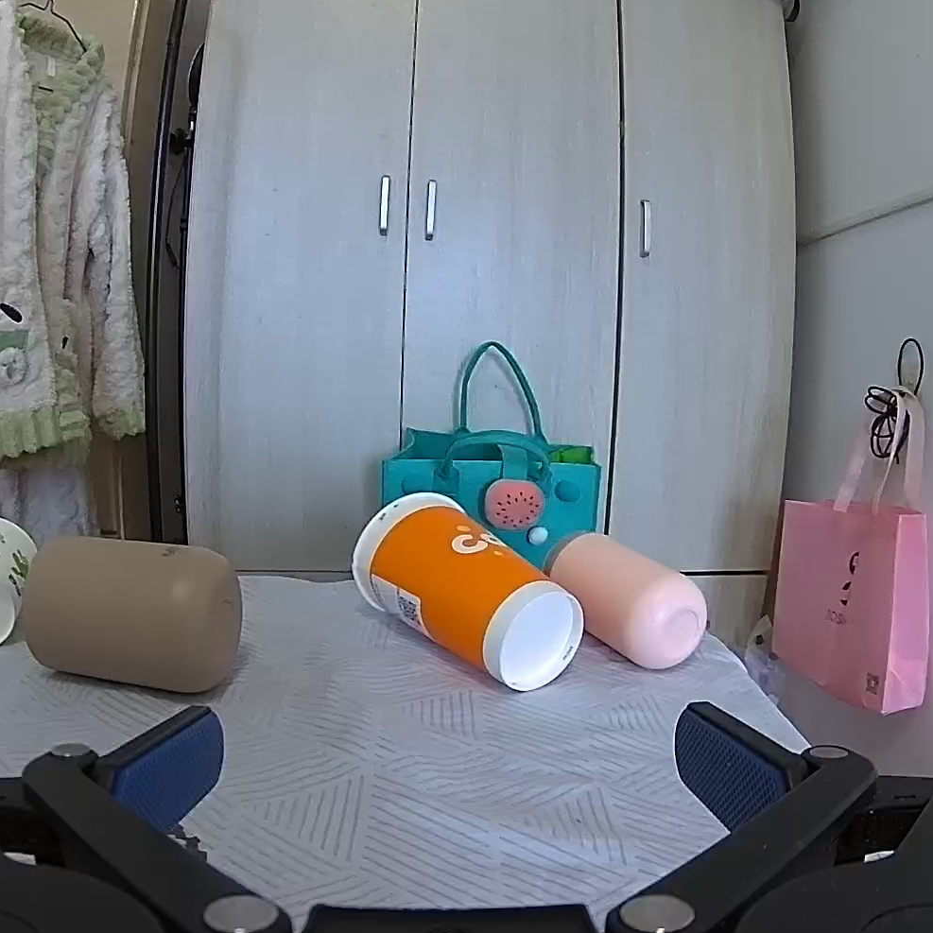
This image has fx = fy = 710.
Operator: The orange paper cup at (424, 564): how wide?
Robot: It measures about 67 mm.
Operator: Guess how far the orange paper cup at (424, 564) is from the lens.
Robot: It's about 399 mm away.
